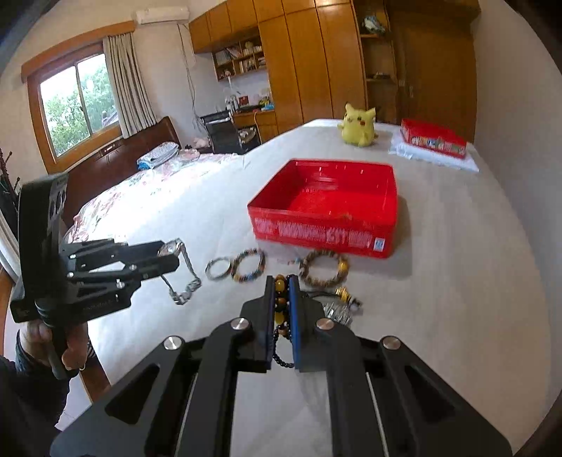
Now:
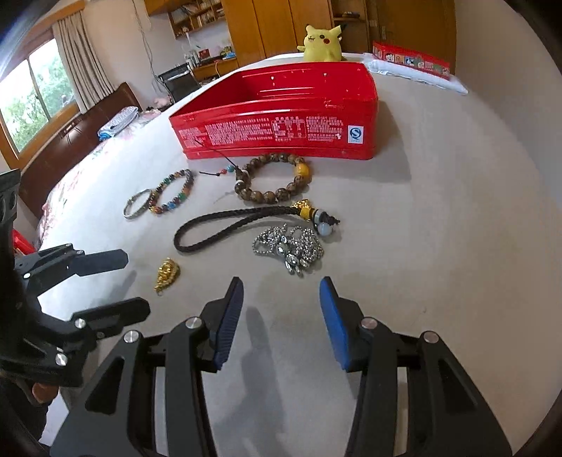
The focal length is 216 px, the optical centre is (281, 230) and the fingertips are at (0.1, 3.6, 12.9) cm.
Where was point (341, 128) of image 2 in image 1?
[371, 239]
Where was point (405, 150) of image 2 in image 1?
[412, 249]
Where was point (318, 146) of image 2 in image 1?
[353, 249]
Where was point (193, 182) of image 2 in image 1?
[265, 261]
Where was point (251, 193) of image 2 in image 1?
[311, 280]
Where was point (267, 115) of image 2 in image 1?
[323, 224]
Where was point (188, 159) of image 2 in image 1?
[256, 237]
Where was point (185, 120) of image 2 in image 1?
[262, 213]
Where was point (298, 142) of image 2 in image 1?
[341, 245]
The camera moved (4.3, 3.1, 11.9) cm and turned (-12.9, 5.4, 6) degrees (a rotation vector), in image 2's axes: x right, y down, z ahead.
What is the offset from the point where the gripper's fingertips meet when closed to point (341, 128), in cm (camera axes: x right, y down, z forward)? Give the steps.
Same point in image 1: (371, 239)
Lens distortion: too large to triangulate
Depth by eye ~ 18.3 cm
Right of the camera ~ 5.7 cm
Down from the camera ~ -9.7 cm
Offset = (right, down, depth) - fingertips = (5.7, -9.7, 18.3) - (0.1, 3.6, 12.9) = (5.6, -13.3, 5.4) cm
Would the fingertips close on that exact spot? no
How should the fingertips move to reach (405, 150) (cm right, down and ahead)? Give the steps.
Same point in image 1: (412, 249)
Lens distortion: too large to triangulate
Depth by eye ~ 20.5 cm
Right of the camera ~ 14.1 cm
Down from the camera ~ -9.1 cm
Offset = (right, down, depth) - fingertips = (14.1, -9.1, 20.5) - (0.1, 3.6, 12.9) = (14.0, -12.7, 7.6) cm
Would the fingertips close on that exact spot? no
